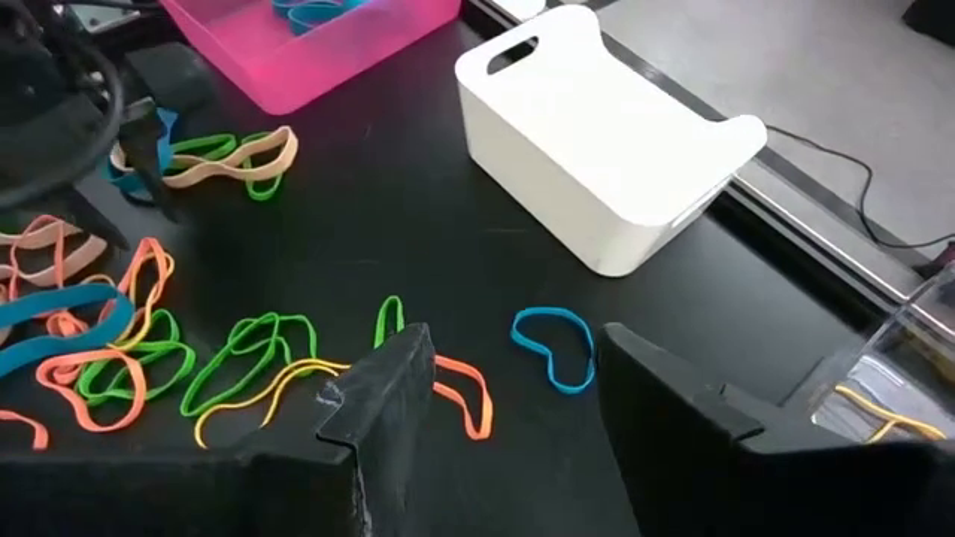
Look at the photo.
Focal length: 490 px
The distance separating the white basket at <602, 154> from the fingertips is 0.327 m.
I need to move sideways to line up with the strap at <534, 312>, and the move is 0.031 m right.
The forward distance from the fingertips along the tool axis to the strap at <534, 312> is 0.209 m.
